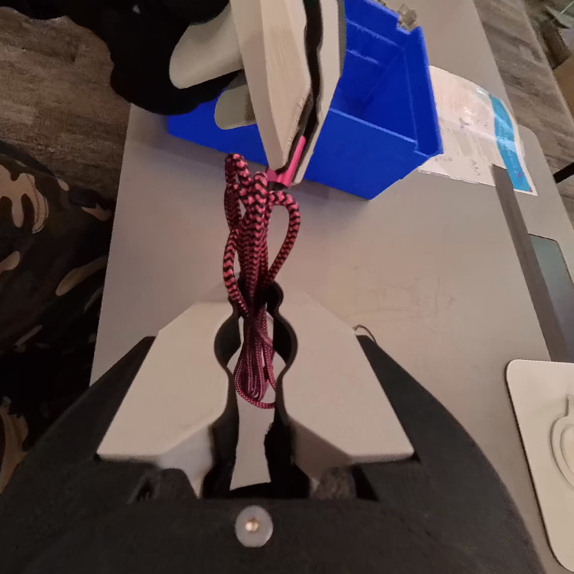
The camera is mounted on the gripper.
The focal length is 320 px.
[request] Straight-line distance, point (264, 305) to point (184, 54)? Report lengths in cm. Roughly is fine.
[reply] 11 cm
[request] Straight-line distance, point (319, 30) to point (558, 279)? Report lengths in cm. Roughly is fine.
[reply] 61 cm
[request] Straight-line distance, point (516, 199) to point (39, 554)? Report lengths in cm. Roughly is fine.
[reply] 73 cm
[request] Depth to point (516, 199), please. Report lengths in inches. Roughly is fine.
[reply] 24 in
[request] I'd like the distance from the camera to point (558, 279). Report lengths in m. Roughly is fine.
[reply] 0.56 m
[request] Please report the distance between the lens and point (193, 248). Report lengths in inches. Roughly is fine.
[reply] 12 in
